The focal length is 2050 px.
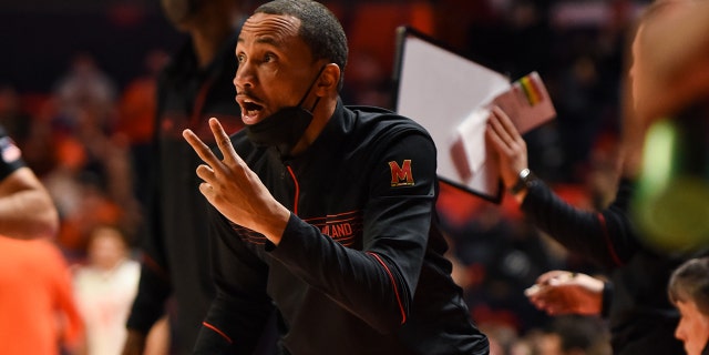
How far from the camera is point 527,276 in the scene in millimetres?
17016

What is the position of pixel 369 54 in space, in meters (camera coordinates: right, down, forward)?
(0.18, -1.47, 24.64)

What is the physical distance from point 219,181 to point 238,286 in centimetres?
135

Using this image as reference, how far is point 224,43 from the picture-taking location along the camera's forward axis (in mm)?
7473

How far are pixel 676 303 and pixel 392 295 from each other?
1.98 metres

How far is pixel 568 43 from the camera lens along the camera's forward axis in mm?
24797

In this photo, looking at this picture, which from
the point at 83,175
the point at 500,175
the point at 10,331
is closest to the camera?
the point at 500,175

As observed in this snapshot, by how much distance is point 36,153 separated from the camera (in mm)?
21312

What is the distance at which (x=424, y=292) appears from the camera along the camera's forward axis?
512cm

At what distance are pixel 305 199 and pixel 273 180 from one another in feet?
0.76

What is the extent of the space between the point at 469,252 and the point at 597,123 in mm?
4490

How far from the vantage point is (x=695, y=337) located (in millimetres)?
6082

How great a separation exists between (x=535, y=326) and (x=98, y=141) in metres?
8.02

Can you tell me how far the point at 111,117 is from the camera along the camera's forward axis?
24.2 m

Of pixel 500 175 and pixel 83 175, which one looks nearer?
pixel 500 175

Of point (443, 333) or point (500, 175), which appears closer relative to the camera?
point (443, 333)

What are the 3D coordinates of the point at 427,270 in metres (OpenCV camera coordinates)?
(0.18, 0.23, 5.11)

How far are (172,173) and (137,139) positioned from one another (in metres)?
16.3

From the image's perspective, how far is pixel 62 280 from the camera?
9.62m

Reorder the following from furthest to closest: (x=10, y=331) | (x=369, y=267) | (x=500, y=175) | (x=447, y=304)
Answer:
(x=10, y=331), (x=500, y=175), (x=447, y=304), (x=369, y=267)

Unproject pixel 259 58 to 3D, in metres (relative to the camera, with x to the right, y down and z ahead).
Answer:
(-0.22, -0.28, 4.86)

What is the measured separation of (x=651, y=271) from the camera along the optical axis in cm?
672

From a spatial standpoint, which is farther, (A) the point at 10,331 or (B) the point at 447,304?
(A) the point at 10,331
